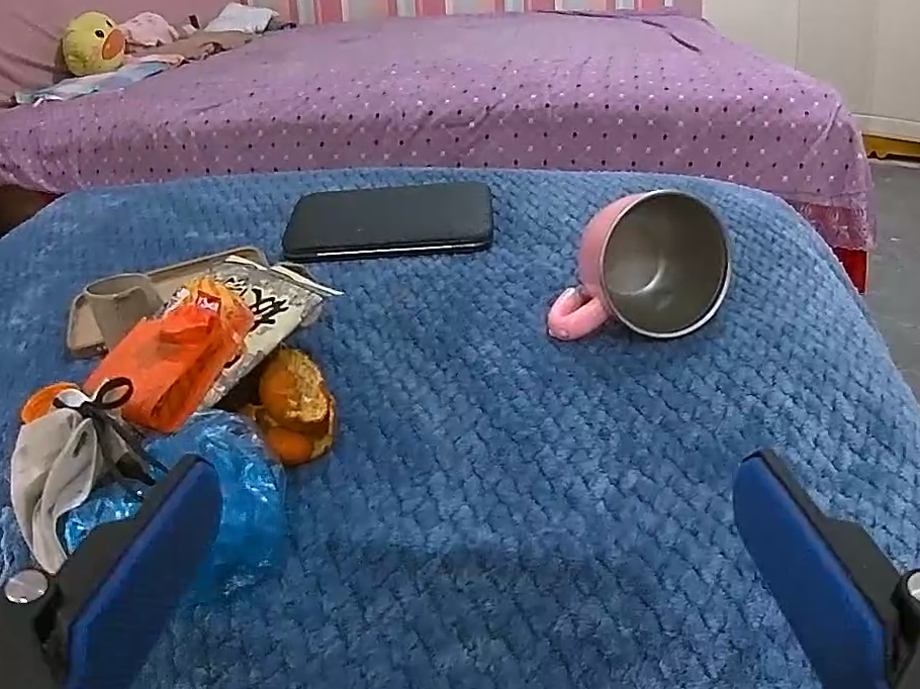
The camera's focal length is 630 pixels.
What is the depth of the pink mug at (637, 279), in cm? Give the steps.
Physical size ≈ 7.3 cm
Edges: (636, 194), (639, 334)
Size in pixels = sqrt((639 - 636)^2 + (334 - 194)^2) = 140 px
Distance from the camera = focal length * physical size / size in pixels = 630 * 7.3 / 140 = 32.9 cm
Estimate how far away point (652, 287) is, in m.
0.36
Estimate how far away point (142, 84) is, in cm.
144.4
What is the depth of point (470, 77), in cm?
112.0
